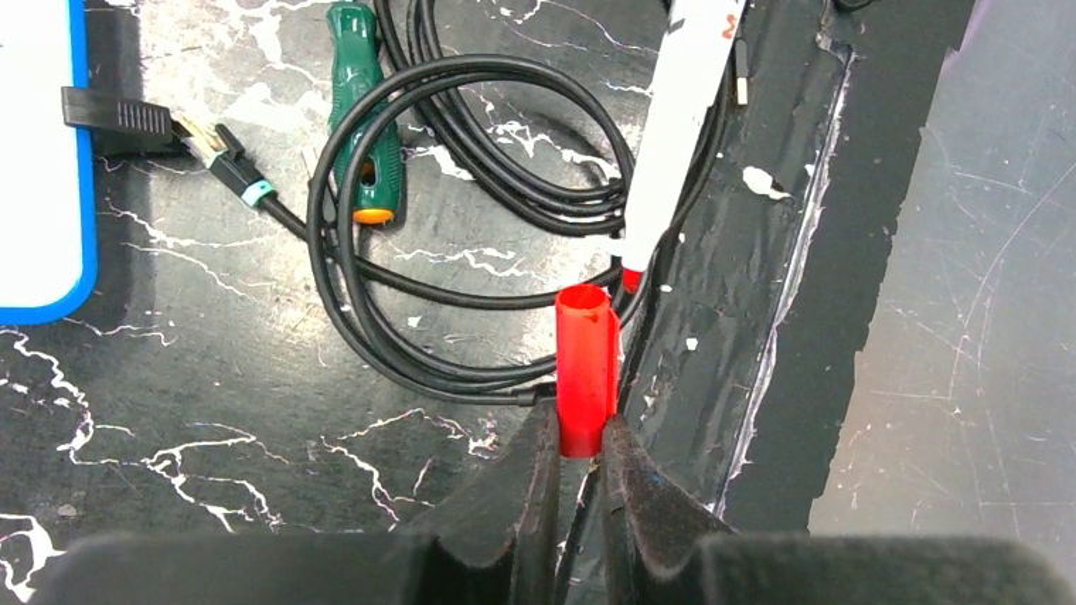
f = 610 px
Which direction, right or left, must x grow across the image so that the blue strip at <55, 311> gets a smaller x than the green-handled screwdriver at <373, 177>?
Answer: right
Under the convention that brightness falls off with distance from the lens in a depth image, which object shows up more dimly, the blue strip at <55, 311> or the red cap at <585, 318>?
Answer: the blue strip
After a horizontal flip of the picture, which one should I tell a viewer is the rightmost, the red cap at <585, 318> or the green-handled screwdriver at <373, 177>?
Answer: the green-handled screwdriver
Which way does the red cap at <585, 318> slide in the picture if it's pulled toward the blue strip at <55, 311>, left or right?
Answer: left
